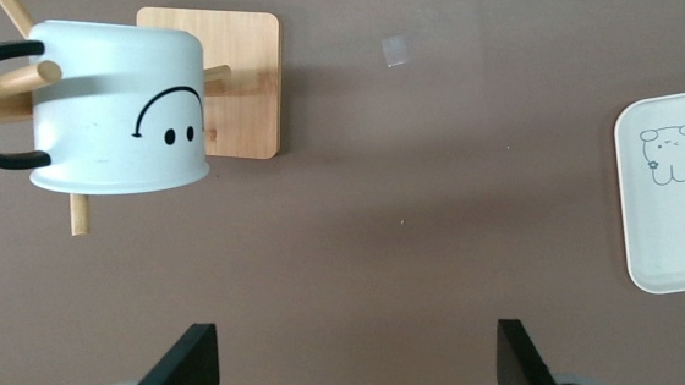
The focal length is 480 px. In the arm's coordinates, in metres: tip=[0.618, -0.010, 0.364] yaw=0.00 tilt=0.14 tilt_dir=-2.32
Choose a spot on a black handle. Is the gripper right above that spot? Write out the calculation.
Black handle: at (37, 159)
Spot straight below the gripper: (412, 145)
Gap right in the image ≈ -0.166 m
Gap up in the image ≈ 0.049 m (measured in the arm's xy plane; from this camera angle, the point appears below the landing spot)
Image right, in the arm's axes = (cos(yaw), sin(yaw)) = (cos(0.00), sin(0.00)) = (1.000, 0.000)
Image up, in the arm's axes = (-sin(yaw), cos(yaw)) = (0.000, 1.000)
Move = gap right · image right + gap up · image up = -0.166 · (1.000, 0.000) + 0.049 · (0.000, 1.000) = (-0.166, 0.049) m
Goal = tip + move = (0.618, -0.010) + (-0.166, 0.049) = (0.452, 0.039) m
Distance to move = √((-0.166)² + 0.049²) = 0.173 m
Lined up (within 0.02 m)? 0.173 ≥ 0.02, so no
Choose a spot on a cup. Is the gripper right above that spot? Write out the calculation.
Cup: at (119, 126)
Spot straight below the gripper: (412, 145)
Gap right in the image ≈ -0.128 m
Gap up in the image ≈ 0.063 m
Image right, in the arm's axes = (cos(yaw), sin(yaw)) = (cos(0.00), sin(0.00)) = (1.000, 0.000)
Image up, in the arm's axes = (-sin(yaw), cos(yaw)) = (0.000, 1.000)
Move = gap right · image right + gap up · image up = -0.128 · (1.000, 0.000) + 0.063 · (0.000, 1.000) = (-0.128, 0.063) m
Goal = tip + move = (0.618, -0.010) + (-0.128, 0.063) = (0.490, 0.053) m
Distance to move = √((-0.128)² + 0.063²) = 0.143 m
Lined up (within 0.02 m)? 0.143 ≥ 0.02, so no
